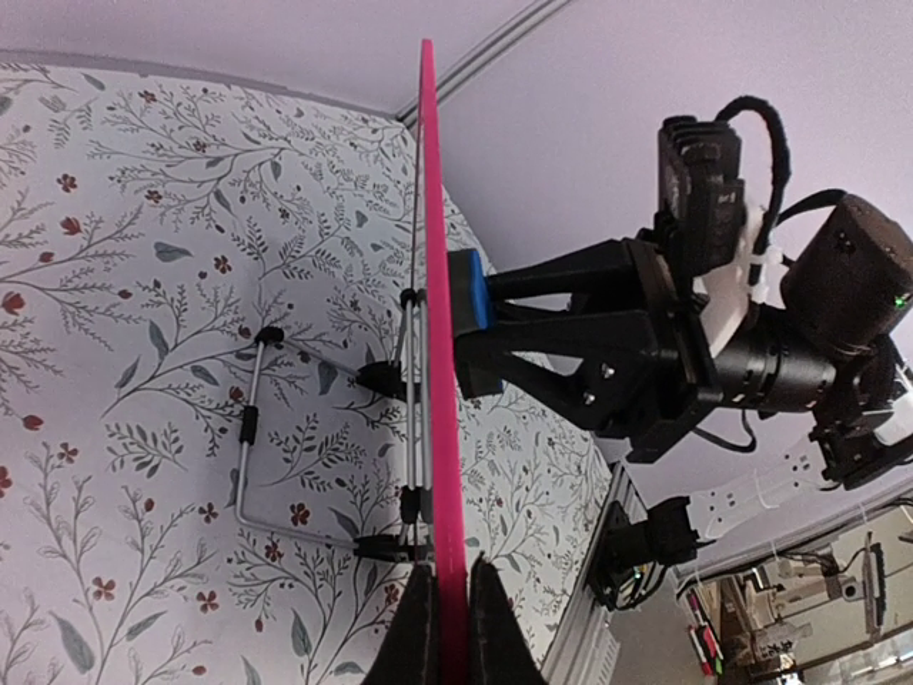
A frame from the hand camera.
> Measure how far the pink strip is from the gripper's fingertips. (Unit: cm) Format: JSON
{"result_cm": 3.5}
